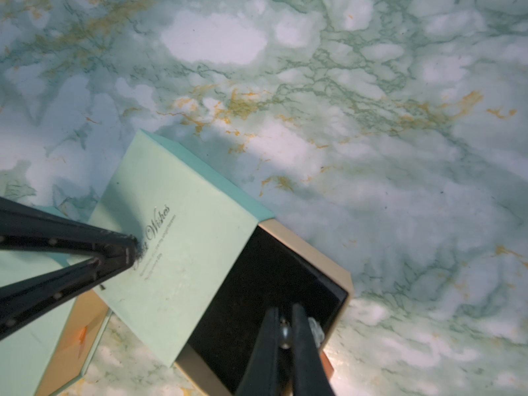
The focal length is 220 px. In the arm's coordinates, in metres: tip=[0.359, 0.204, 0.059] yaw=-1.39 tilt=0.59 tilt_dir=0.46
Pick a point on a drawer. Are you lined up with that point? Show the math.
Drawer: at (256, 291)
Where the gripper would land: (290, 287)
Offset right in the picture ≈ -0.013 m
Offset up in the picture ≈ 0.006 m
Picture right, in the arm's axes = (cos(yaw), sin(yaw)) = (cos(-1.39), sin(-1.39)) = (0.180, -0.984)
Picture up, in the arm's axes = (-sin(yaw), cos(yaw)) = (0.984, 0.180)
Move = offset right × picture right + offset up × picture up = -0.013 × (0.180, -0.984) + 0.006 × (0.984, 0.180) = (0.004, 0.014) m
Goal = tip + move = (0.359, 0.204) + (0.004, 0.014) = (0.363, 0.218) m
Length of the move = √(0.004² + 0.014²) = 0.015 m
Lined up (within 0.02 m)? 0.015 < 0.02, so yes
